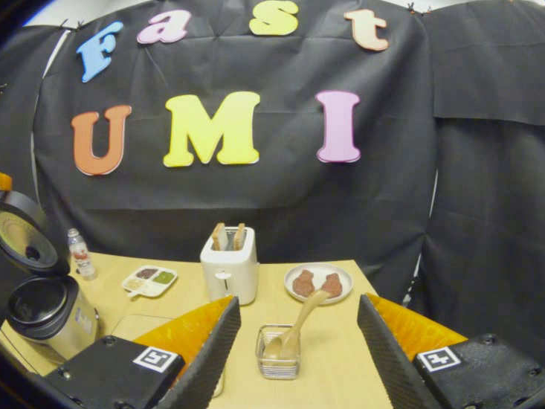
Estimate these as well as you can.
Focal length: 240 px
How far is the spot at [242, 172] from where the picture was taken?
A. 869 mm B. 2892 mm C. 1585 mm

A. 869 mm

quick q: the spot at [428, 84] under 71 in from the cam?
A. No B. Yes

B. Yes

